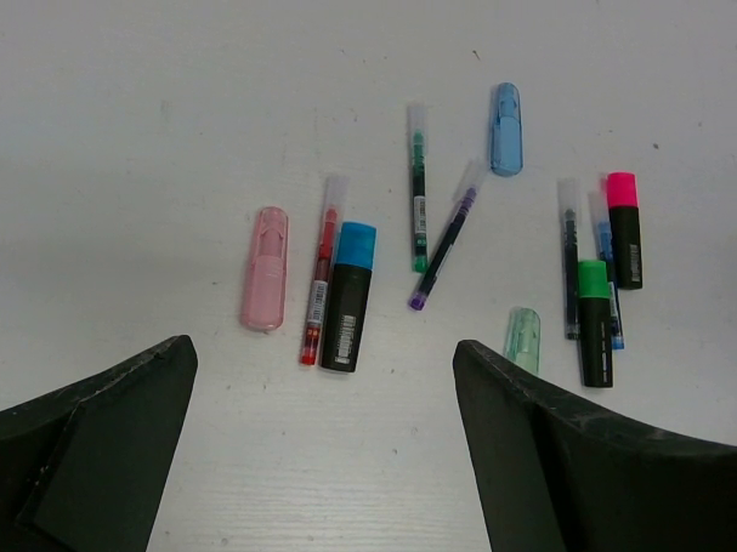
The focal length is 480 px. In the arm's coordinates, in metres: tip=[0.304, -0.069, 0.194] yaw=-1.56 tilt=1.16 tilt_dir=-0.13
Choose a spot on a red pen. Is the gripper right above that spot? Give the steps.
Red pen: at (336, 182)
Going straight down, the gripper lands at: (249, 384)
Gap right in the picture: about 0.057 m
Gap up in the picture: about 0.150 m
Picture right, in the arm's axes = (cos(yaw), sin(yaw)) = (cos(-1.56), sin(-1.56)) = (0.011, -1.000)
Picture up, in the arm's axes = (-sin(yaw), cos(yaw)) = (1.000, 0.011)
Move = gap right * picture right + gap up * picture up = 0.057 * (0.011, -1.000) + 0.150 * (1.000, 0.011) = (0.151, -0.055) m
Goal = tip + move = (0.304, -0.069) + (0.151, -0.055) = (0.455, -0.124) m
Length of the move = sqrt(0.151^2 + (-0.055)^2) = 0.161 m
Lined up (within 0.02 m)? 0.161 >= 0.02, so no
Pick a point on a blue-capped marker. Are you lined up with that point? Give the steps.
Blue-capped marker: at (506, 127)
Going straight down, the gripper lands at: (249, 384)
Gap right in the picture: about 0.200 m
Gap up in the picture: about 0.216 m
Picture right, in the arm's axes = (cos(yaw), sin(yaw)) = (cos(-1.56), sin(-1.56)) = (0.011, -1.000)
Picture up, in the arm's axes = (-sin(yaw), cos(yaw)) = (1.000, 0.011)
Move = gap right * picture right + gap up * picture up = 0.200 * (0.011, -1.000) + 0.216 * (1.000, 0.011) = (0.218, -0.198) m
Goal = tip + move = (0.304, -0.069) + (0.218, -0.198) = (0.522, -0.267) m
Length of the move = sqrt(0.218^2 + (-0.198)^2) = 0.294 m
Lined up (within 0.02 m)? 0.294 >= 0.02, so no
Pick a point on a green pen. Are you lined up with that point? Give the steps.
Green pen: at (417, 112)
Going straight down, the gripper lands at: (249, 384)
Gap right in the picture: about 0.123 m
Gap up in the picture: about 0.223 m
Picture right, in the arm's axes = (cos(yaw), sin(yaw)) = (cos(-1.56), sin(-1.56)) = (0.011, -1.000)
Picture up, in the arm's axes = (-sin(yaw), cos(yaw)) = (1.000, 0.011)
Move = gap right * picture right + gap up * picture up = 0.123 * (0.011, -1.000) + 0.223 * (1.000, 0.011) = (0.224, -0.121) m
Goal = tip + move = (0.304, -0.069) + (0.224, -0.121) = (0.528, -0.190) m
Length of the move = sqrt(0.224^2 + (-0.121)^2) = 0.255 m
Lined up (within 0.02 m)? 0.255 >= 0.02, so no
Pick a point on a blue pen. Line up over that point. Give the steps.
Blue pen: at (600, 217)
Going straight down, the gripper lands at: (249, 384)
Gap right in the picture: about 0.303 m
Gap up in the picture: about 0.154 m
Picture right, in the arm's axes = (cos(yaw), sin(yaw)) = (cos(-1.56), sin(-1.56)) = (0.011, -1.000)
Picture up, in the arm's axes = (-sin(yaw), cos(yaw)) = (1.000, 0.011)
Move = gap right * picture right + gap up * picture up = 0.303 * (0.011, -1.000) + 0.154 * (1.000, 0.011) = (0.157, -0.301) m
Goal = tip + move = (0.304, -0.069) + (0.157, -0.301) = (0.461, -0.370) m
Length of the move = sqrt(0.157^2 + (-0.301)^2) = 0.339 m
Already lined up (within 0.02 m)? 0.339 >= 0.02, so no
